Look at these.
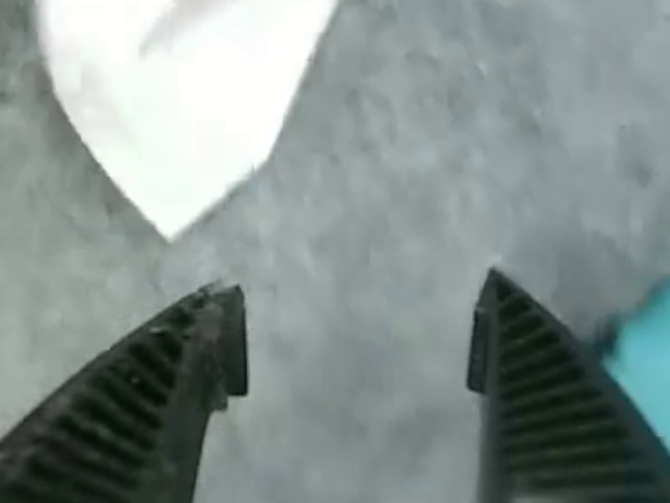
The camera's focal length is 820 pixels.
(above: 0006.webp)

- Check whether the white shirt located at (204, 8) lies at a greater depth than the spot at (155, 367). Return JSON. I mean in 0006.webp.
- {"result": true}
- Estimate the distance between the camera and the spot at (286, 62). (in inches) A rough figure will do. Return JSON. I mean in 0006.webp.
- {"result_in": 6}
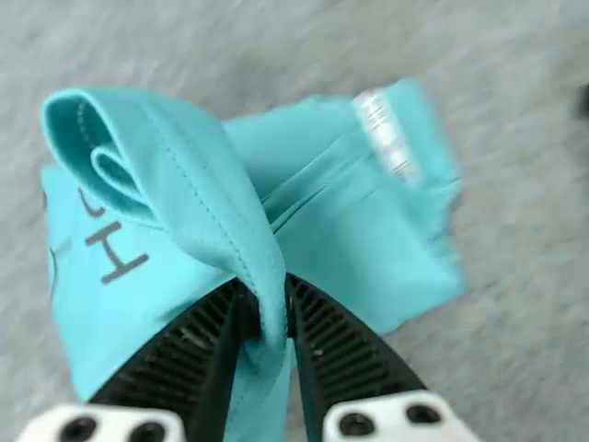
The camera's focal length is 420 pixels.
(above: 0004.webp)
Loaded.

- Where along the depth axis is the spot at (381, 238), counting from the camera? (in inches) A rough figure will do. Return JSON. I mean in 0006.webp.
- {"result_in": 7}
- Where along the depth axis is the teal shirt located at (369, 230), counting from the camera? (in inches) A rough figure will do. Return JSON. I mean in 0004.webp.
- {"result_in": 9}
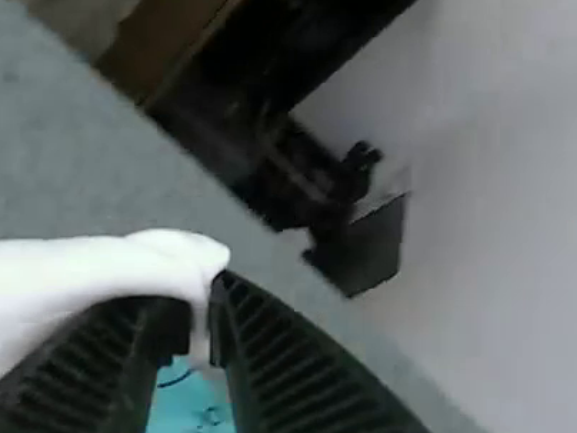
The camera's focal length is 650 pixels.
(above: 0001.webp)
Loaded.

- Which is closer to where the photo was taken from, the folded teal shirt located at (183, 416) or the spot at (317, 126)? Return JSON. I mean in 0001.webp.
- {"result": "folded teal shirt located at (183, 416)"}
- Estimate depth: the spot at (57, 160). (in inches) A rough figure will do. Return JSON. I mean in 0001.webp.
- {"result_in": 18}
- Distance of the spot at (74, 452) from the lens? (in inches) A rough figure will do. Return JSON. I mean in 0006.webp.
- {"result_in": 4}
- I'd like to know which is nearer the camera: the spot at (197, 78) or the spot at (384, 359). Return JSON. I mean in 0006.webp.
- {"result": "spot at (197, 78)"}
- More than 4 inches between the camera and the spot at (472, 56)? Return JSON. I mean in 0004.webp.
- {"result": true}
